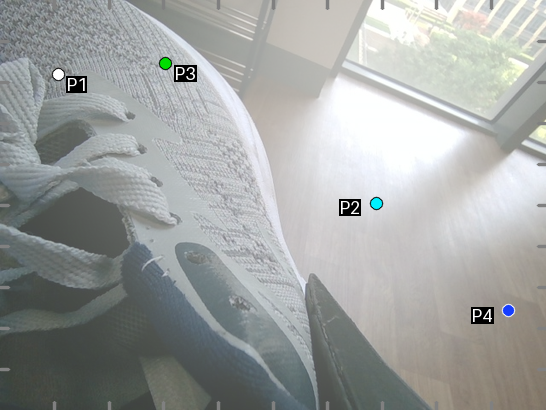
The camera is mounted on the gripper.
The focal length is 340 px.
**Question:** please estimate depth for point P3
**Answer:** Estimated at 12.0 centimetres.

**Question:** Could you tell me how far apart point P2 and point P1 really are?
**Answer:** About 89.1 centimetres apart.

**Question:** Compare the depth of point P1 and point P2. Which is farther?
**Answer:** Point P2, I'd say.

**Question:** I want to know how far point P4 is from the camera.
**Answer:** Estimated at 83.2 centimetres.

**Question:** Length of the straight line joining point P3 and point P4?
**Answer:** Straight line: 99.0 centimetres.

